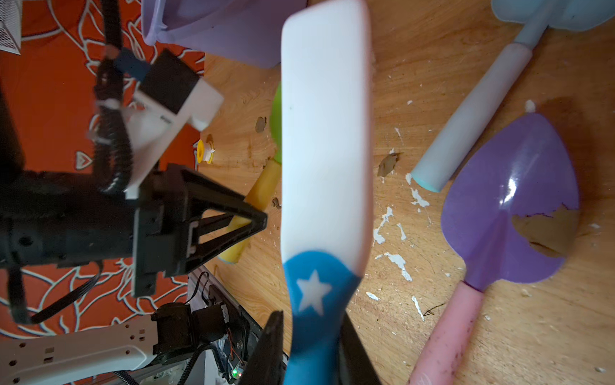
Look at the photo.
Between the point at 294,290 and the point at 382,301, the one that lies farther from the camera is the point at 382,301.
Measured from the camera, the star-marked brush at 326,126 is seven centimetres away.
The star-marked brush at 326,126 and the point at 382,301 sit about twenty-two centimetres from each other.
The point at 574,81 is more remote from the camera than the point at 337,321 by seven centimetres.
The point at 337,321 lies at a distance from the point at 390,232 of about eighteen centimetres.
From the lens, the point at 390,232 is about twenty-three centimetres away.
